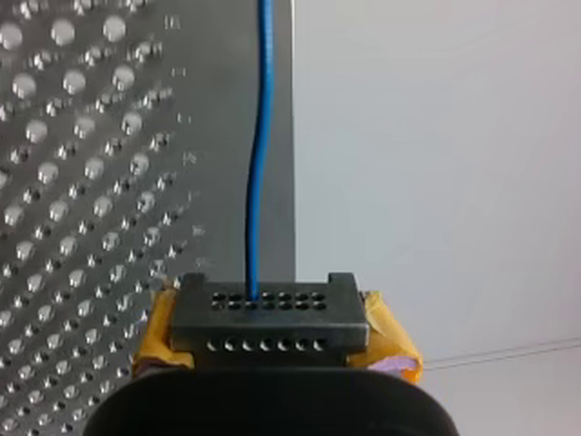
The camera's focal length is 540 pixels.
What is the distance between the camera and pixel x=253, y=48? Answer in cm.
approx. 23.2cm
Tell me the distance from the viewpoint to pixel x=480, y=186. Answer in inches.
approx. 43.9in
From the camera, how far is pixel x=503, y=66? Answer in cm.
approx. 99.0cm
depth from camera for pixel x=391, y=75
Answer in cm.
approx. 93.7cm
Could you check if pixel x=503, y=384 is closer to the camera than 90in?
yes
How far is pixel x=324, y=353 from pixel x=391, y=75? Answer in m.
approx. 0.882m
